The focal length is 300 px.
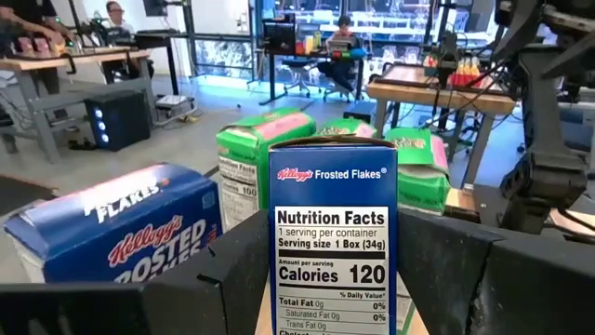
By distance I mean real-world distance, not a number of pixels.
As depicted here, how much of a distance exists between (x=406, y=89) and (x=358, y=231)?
6.121 ft

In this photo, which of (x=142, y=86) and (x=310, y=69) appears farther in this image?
(x=310, y=69)

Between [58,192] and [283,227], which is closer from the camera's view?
[283,227]

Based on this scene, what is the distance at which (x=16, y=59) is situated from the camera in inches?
69.84

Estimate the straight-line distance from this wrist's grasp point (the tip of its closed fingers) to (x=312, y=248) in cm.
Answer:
1.7

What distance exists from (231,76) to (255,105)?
1047 millimetres

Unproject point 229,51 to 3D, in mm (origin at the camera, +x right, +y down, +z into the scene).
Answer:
(-1124, -1871, 4749)

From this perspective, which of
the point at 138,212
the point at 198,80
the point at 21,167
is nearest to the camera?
the point at 138,212

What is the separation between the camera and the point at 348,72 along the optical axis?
403.5 cm

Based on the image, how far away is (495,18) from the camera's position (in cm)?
40.2

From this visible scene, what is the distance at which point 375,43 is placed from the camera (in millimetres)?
4089

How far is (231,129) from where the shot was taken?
0.210 m

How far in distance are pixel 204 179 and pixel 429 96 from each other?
183.0 cm

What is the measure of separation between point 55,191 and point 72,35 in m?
1.179

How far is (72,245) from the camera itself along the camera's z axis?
4.05 inches

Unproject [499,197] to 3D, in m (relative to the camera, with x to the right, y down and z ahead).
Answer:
(0.423, 0.059, 0.633)

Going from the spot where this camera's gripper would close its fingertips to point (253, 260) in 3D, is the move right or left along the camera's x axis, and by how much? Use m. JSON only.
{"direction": "left", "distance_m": 0.022}

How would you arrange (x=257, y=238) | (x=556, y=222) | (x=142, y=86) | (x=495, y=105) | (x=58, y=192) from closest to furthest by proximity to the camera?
(x=257, y=238)
(x=556, y=222)
(x=495, y=105)
(x=58, y=192)
(x=142, y=86)

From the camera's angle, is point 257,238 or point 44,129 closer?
point 257,238

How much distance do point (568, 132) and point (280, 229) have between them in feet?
8.770

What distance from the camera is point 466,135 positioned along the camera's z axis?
3.109 meters

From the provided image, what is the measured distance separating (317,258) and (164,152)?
308.1 centimetres

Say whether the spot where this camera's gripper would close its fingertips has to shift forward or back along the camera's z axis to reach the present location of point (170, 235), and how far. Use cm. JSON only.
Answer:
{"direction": "forward", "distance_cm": 2.4}

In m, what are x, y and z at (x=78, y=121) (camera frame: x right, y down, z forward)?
(-2.179, -0.476, 2.929)

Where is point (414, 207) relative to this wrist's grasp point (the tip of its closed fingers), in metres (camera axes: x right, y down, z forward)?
(0.051, 0.001, 0.053)

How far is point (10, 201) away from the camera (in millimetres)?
2097

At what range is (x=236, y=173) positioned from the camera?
21.1 centimetres
